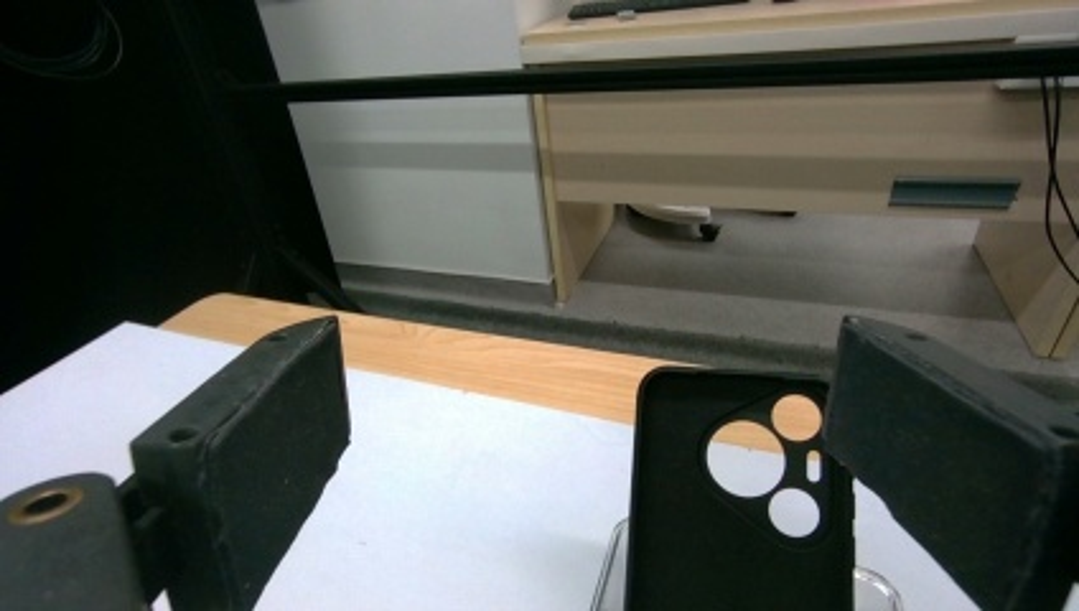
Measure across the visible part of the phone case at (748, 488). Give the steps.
Physical size ≈ 7.9 cm
Opposite edges: (632, 488), (851, 488)
Apparent size = 851 - 632 = 219 px
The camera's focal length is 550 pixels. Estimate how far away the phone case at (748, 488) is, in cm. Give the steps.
Depth = focal length · physical size / apparent size = 550 · 7.9 / 219 = 19.8 cm
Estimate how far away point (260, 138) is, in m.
1.381
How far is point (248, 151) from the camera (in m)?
1.396
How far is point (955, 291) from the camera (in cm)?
149.8
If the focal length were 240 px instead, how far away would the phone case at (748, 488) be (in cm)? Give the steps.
Depth = focal length · physical size / apparent size = 240 · 7.9 / 219 = 8.7 cm
